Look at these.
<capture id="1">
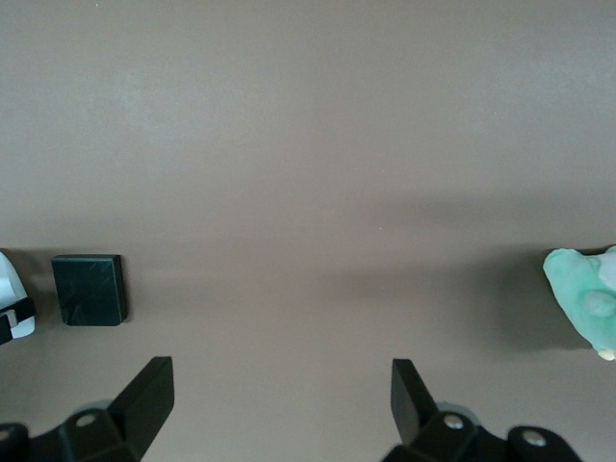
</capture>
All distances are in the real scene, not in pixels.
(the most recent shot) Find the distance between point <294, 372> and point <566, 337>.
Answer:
0.328 m
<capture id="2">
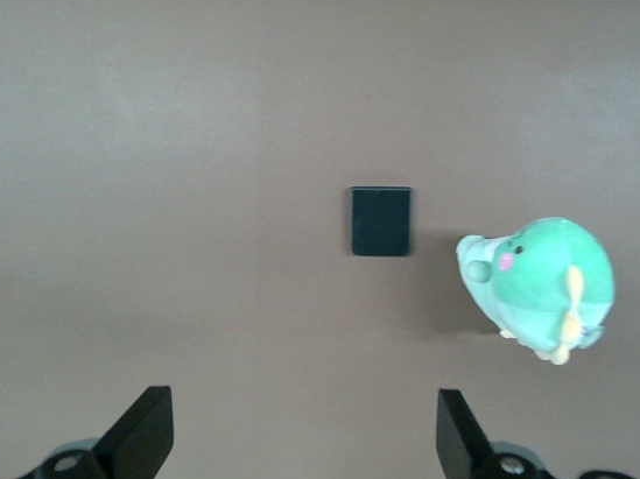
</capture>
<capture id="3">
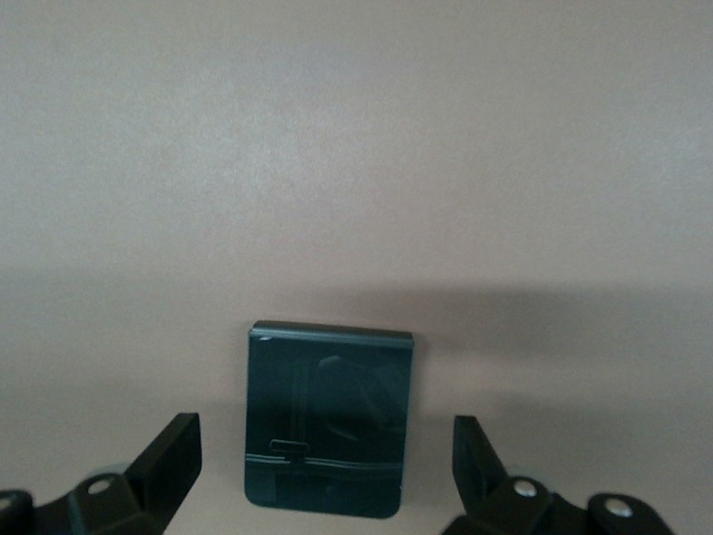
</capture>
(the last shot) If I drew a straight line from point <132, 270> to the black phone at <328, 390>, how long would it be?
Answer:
0.109 m
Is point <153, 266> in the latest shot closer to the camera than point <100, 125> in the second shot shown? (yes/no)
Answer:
yes
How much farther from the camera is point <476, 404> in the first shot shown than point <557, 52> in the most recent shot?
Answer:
0.279 m
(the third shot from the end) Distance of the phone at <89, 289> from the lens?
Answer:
0.426 m
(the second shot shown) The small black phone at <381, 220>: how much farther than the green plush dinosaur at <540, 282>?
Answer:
0.171 m
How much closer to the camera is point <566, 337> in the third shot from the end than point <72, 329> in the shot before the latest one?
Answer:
0.178 m
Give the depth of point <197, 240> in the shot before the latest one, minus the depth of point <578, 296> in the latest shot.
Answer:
0.390 m
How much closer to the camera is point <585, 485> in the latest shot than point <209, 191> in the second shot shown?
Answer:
0.371 m
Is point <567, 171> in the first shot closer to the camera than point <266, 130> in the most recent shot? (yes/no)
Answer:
no
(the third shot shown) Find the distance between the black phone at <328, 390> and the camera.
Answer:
0.189 m
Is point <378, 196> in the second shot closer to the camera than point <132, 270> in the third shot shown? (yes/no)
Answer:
no
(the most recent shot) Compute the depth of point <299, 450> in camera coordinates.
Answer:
0.192 m
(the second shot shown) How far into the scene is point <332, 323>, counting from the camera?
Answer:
0.586 m
